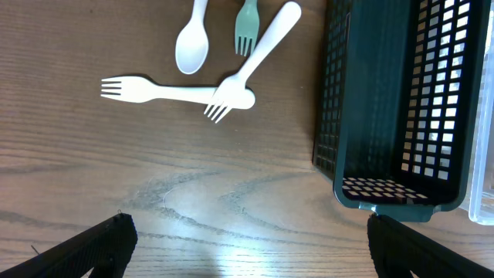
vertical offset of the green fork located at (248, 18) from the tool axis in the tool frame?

Up by 7.1 cm.

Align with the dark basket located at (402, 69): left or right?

Right.

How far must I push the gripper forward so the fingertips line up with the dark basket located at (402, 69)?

23.6 cm.

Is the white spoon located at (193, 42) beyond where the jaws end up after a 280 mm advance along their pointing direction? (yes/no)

No.

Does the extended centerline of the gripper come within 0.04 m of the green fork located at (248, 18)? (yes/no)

No.

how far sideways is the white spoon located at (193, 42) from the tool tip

Left by 5.7 cm.

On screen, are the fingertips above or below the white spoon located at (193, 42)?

Below.

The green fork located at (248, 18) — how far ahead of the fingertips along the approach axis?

22.7 cm.

